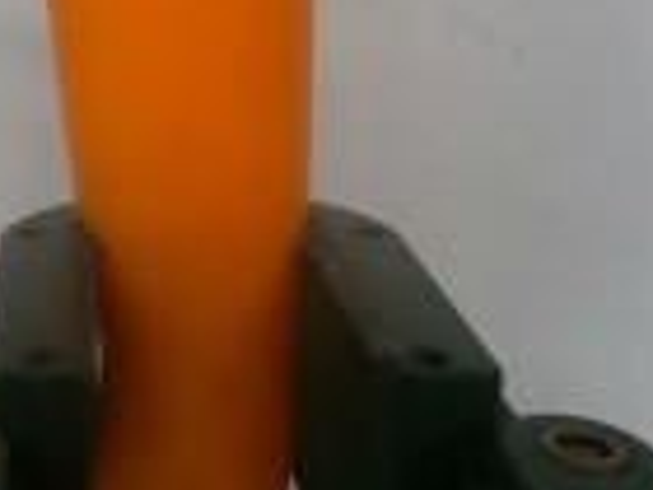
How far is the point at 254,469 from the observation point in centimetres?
10.4

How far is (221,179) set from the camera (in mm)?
91

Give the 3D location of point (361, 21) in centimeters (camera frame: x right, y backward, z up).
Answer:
(0.5, -16.2, 3.5)

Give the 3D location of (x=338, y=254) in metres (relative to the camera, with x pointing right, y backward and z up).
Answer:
(0.001, -0.096, -0.001)

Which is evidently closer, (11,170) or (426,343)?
(426,343)

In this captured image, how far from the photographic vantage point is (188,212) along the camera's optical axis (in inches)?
3.57

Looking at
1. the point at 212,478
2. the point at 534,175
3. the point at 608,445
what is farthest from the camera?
the point at 534,175

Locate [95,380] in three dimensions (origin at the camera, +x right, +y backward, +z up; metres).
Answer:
(-0.017, -0.074, -0.010)

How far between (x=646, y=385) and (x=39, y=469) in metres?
0.11

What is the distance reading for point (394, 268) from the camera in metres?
0.10

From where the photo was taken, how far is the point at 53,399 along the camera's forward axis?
2.86 inches

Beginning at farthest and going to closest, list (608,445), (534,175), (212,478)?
(534,175) → (212,478) → (608,445)

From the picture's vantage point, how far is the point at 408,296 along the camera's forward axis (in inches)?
3.52

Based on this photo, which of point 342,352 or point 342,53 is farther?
point 342,53

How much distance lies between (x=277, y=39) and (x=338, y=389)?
0.03m

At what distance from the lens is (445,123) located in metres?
0.16

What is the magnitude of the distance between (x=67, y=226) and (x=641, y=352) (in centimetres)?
9.2

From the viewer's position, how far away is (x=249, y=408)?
0.326 feet

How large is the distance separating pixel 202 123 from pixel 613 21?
0.09 metres

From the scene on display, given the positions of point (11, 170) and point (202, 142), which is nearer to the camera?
point (202, 142)

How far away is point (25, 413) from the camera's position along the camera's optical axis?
0.07 m

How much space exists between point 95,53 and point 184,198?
0.01m
